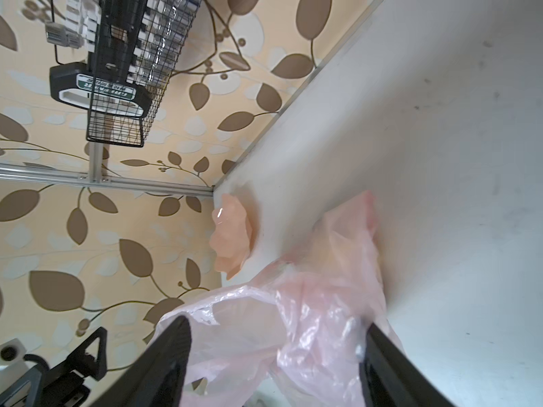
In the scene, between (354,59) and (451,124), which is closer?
(451,124)

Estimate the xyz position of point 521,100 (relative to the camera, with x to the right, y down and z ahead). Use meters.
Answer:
(0.291, -0.113, 0.264)

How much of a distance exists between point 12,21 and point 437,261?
2.476 ft

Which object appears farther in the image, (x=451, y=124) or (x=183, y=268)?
(x=183, y=268)

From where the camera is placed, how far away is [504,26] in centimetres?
27.8

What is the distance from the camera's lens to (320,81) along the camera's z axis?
0.52 metres

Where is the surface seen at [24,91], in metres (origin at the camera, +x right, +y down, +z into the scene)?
(-0.528, -0.225, 0.477)

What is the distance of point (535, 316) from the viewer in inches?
9.68

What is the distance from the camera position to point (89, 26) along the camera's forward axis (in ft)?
0.84

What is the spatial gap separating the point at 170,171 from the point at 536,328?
930 millimetres

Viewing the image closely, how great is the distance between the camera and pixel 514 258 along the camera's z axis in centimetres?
26.1

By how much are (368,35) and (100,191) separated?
36.21 inches

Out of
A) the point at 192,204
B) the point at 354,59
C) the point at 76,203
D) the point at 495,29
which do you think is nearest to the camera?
the point at 495,29

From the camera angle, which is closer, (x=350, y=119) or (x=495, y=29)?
(x=495, y=29)

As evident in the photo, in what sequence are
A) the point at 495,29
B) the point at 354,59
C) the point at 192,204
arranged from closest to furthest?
the point at 495,29 → the point at 354,59 → the point at 192,204

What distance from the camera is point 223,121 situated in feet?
2.19

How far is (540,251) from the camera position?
0.808 feet

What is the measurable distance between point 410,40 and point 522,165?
0.24 metres

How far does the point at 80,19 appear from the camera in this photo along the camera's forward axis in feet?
0.82

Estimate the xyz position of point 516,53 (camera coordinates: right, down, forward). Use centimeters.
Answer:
(29.3, -16.9, 26.9)

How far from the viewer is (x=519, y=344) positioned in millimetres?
254

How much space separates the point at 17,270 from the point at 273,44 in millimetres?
874

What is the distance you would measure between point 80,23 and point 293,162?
0.43 metres
